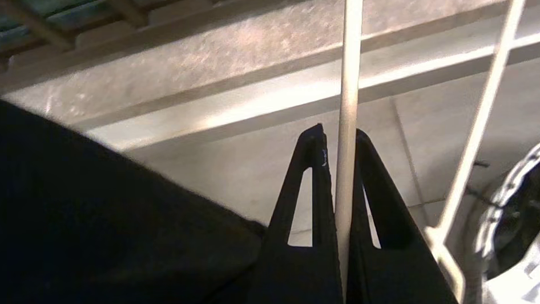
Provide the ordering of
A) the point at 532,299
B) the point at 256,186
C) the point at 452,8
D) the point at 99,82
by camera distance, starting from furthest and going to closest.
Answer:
the point at 256,186 > the point at 99,82 > the point at 452,8 > the point at 532,299

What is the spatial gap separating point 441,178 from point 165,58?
544mm

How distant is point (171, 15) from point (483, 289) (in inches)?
21.12

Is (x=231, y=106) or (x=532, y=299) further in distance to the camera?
(x=231, y=106)

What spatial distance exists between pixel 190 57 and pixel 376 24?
0.286 meters

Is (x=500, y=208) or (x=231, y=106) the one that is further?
(x=231, y=106)

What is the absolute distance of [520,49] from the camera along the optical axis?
65.6cm

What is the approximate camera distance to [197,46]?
0.596 metres

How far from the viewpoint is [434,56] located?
0.665 meters

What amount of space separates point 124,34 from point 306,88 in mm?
320

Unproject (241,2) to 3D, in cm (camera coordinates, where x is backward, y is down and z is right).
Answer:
(-54.5, -21.7, -4.0)

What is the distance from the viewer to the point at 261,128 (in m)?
0.819

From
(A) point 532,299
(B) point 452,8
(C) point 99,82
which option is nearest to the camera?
(A) point 532,299

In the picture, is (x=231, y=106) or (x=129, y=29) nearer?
(x=129, y=29)

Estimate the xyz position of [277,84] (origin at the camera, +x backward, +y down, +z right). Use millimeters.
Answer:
(-671, -121, 14)

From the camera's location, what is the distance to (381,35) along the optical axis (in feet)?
1.726

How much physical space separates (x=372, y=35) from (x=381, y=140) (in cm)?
27.6

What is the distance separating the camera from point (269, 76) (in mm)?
590

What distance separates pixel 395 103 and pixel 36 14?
2.073ft

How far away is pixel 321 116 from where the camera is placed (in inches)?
31.28

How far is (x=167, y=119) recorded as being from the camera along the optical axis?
2.442 ft

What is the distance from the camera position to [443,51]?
654mm

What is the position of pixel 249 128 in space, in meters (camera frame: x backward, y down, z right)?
(-0.812, -0.050, -0.042)
